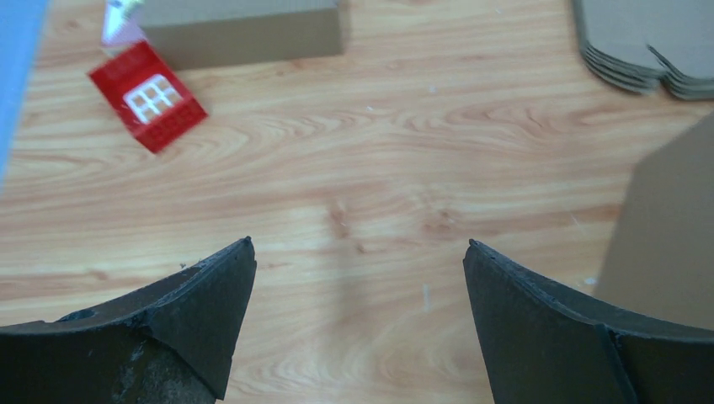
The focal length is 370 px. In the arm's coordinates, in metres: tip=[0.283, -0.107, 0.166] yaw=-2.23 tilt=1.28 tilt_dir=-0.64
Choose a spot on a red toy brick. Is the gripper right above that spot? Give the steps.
Red toy brick: at (135, 86)
Where the gripper would land: (371, 300)
Error right in the picture ≈ -0.243 m
Error up in the picture ≈ 0.211 m
Picture right, in the arm's axes = (cos(yaw), sin(yaw)) = (cos(-2.23), sin(-2.23)) = (-0.612, -0.790)
Picture up, in the arm's axes = (-sin(yaw), cos(yaw)) = (0.790, -0.612)
Move = error right · picture right + error up · picture up = -0.243 · (-0.612, -0.790) + 0.211 · (0.790, -0.612) = (0.315, 0.063) m
New position = tip + move = (0.283, -0.107) + (0.315, 0.063) = (0.598, -0.044) m
Distance to move = √(0.315² + 0.063²) = 0.321 m
Lined up (within 0.02 m)? 0.321 ≥ 0.02, so no
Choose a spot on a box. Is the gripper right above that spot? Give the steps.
Box: at (211, 33)
Where the gripper would land: (371, 300)
Error right in the picture ≈ -0.147 m
Error up in the picture ≈ 0.233 m
Picture right, in the arm's axes = (cos(yaw), sin(yaw)) = (cos(-2.23), sin(-2.23)) = (-0.612, -0.790)
Picture up, in the arm's axes = (-sin(yaw), cos(yaw)) = (0.790, -0.612)
Move = error right · picture right + error up · picture up = -0.147 · (-0.612, -0.790) + 0.233 · (0.790, -0.612) = (0.274, -0.026) m
New position = tip + move = (0.283, -0.107) + (0.274, -0.026) = (0.557, -0.133) m
Distance to move = √(0.274² + (-0.026)²) = 0.275 m
Lined up (within 0.02 m)? 0.275 ≥ 0.02, so no
